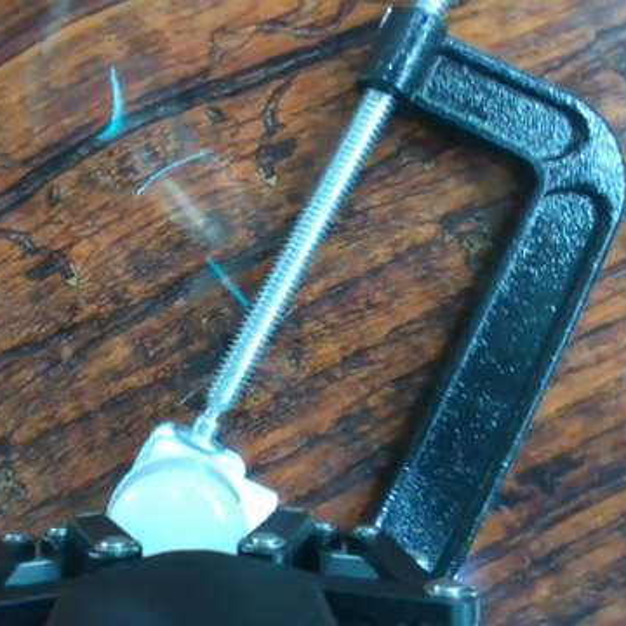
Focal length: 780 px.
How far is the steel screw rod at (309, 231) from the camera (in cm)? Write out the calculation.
True size ~ 17.2 cm
Endpoints: (200, 440), (383, 92)
Size in the image = sqrt((383 - 200)**2 + (440 - 92)**2) = 393 px
Distance from the camera = focal length * true size / size in the image = 780 * 17.2 / 393 = 34.1 cm
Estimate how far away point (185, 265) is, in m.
0.367
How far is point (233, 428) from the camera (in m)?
0.363
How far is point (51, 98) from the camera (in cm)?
37.3
